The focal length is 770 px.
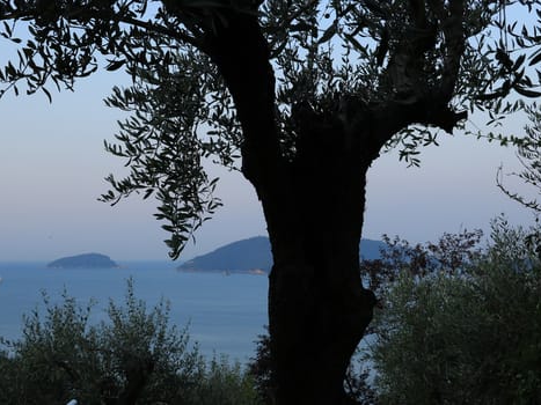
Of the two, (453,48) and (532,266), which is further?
(532,266)

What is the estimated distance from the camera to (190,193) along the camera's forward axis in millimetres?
7501

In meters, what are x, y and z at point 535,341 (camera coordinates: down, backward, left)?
(1.63, -9.00, -3.10)

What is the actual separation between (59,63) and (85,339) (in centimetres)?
904

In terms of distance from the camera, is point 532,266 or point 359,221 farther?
point 532,266

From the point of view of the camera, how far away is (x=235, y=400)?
52.7 feet

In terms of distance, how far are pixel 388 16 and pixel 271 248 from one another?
2.82 m

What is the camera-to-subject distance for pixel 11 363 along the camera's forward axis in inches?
561

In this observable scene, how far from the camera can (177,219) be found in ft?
23.1

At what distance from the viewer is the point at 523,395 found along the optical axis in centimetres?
865

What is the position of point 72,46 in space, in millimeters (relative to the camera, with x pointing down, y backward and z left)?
(-1280, -6306, 1628)

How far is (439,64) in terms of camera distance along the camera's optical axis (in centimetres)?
812

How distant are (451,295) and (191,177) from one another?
8939mm

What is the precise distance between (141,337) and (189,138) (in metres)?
7.67

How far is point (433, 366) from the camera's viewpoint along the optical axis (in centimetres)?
1508

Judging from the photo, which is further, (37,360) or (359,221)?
(37,360)

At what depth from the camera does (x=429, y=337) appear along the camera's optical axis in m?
15.3

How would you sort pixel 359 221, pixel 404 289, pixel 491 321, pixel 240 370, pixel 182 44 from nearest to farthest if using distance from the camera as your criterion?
pixel 359 221, pixel 182 44, pixel 491 321, pixel 404 289, pixel 240 370

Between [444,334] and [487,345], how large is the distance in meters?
1.05

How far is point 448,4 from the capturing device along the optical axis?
6.70 metres

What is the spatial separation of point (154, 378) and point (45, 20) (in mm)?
10885

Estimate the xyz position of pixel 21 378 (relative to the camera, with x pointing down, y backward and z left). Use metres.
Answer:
(3.21, -13.95, 4.53)

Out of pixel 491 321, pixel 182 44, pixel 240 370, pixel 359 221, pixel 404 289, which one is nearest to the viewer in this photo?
pixel 359 221
